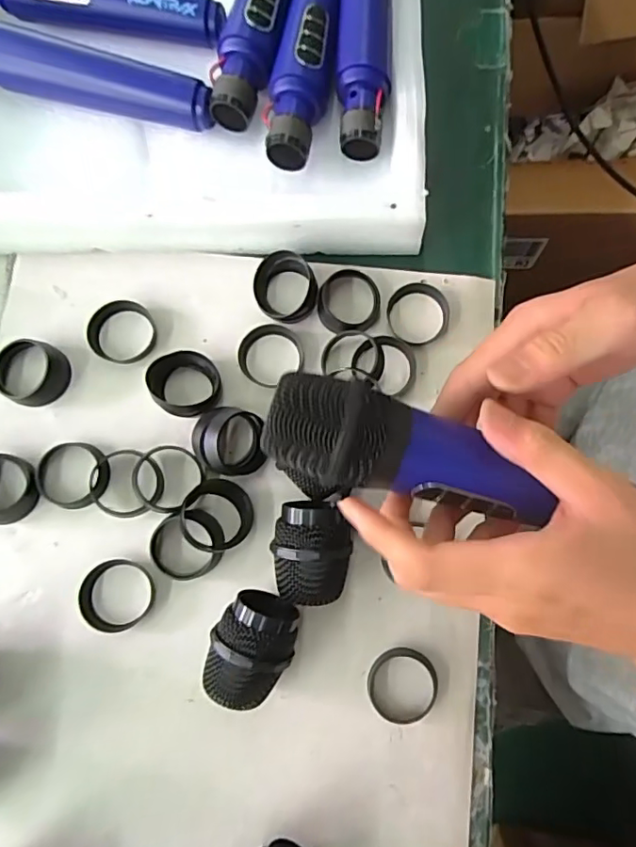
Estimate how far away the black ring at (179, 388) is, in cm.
36.2
